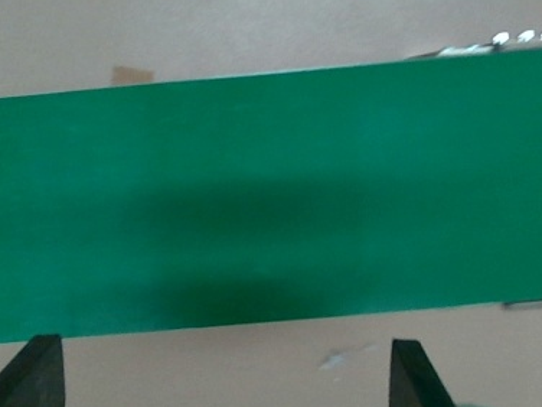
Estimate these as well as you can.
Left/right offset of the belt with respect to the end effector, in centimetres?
Left by 2.3 cm

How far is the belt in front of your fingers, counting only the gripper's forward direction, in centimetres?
Around 16.6 cm

